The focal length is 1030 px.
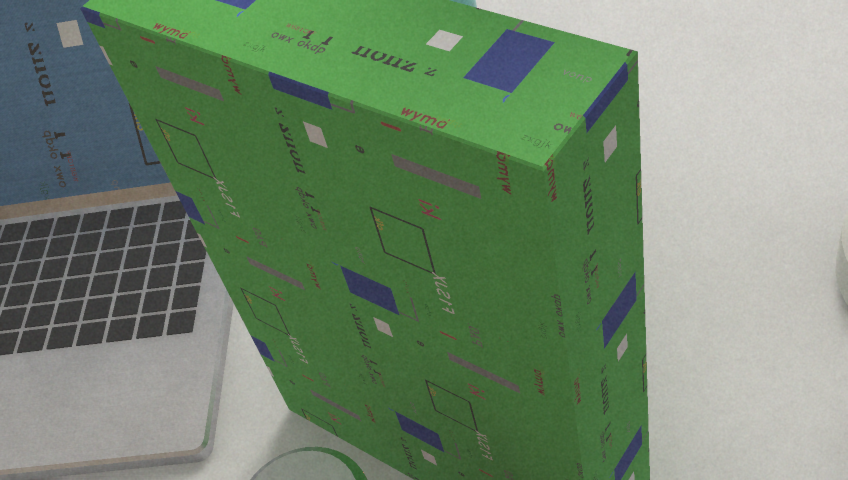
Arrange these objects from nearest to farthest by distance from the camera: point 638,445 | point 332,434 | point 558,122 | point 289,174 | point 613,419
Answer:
point 558,122
point 289,174
point 613,419
point 638,445
point 332,434

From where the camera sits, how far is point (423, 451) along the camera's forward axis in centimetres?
49.1

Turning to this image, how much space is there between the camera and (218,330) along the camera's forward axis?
604 millimetres

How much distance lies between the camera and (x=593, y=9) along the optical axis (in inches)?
29.84

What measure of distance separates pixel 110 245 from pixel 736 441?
403 mm

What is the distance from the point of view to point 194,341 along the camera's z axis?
60.2 centimetres

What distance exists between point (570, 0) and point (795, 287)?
305 millimetres

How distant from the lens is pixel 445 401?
43.0 centimetres

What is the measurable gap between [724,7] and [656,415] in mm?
341

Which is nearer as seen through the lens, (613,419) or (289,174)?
(289,174)

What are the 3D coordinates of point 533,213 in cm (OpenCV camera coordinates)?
(3.1, -0.8, 29.2)

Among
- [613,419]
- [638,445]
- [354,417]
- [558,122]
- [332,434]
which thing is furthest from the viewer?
[332,434]

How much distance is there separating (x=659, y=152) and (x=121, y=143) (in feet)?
1.15

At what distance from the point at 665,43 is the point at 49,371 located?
0.46 meters

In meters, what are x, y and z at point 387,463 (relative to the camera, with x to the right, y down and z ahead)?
(-0.019, 0.117, 0.537)

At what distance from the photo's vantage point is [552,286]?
31.4 cm

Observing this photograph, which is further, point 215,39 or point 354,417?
point 354,417

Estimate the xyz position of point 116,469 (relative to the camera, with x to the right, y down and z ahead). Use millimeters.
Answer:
(-169, 126, 564)

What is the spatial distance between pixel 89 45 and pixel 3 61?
2.34 inches

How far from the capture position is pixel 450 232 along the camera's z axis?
0.33 meters

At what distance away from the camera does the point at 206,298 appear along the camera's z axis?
62.3cm

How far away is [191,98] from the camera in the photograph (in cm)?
36.8
